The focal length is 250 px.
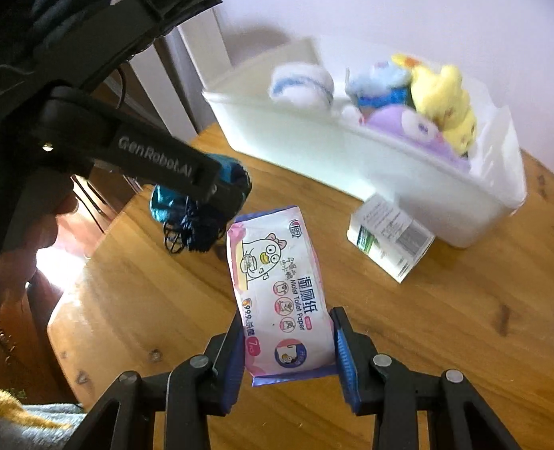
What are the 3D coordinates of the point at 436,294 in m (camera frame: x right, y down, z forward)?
(0.124, 0.052, 0.158)

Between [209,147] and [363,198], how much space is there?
0.199 meters

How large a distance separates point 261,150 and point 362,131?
0.369ft

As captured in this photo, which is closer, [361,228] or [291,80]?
[361,228]

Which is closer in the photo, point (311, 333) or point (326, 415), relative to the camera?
point (311, 333)

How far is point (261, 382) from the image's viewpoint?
9.1 centimetres

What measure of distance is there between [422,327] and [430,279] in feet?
0.131

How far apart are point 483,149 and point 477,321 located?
23.7 centimetres

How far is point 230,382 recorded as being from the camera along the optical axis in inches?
2.85

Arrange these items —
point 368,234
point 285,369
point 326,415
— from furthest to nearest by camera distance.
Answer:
point 368,234
point 326,415
point 285,369

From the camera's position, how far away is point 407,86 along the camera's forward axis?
0.212 metres

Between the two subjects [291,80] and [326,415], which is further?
[291,80]

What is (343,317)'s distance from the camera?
10.0 centimetres

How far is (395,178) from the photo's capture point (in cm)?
17.3

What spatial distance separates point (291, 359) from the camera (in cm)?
9.0

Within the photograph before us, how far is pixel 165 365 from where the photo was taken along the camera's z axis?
0.518 feet

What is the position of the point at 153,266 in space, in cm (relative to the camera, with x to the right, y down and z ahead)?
(-11.7, 3.7, 21.0)

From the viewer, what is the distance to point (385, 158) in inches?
6.54

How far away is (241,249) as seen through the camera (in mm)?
117

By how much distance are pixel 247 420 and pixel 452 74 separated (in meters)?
0.356

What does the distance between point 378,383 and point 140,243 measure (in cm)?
24.2

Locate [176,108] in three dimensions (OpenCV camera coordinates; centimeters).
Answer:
(-25.1, -29.4, 53.5)

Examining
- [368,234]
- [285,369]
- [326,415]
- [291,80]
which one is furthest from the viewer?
[291,80]
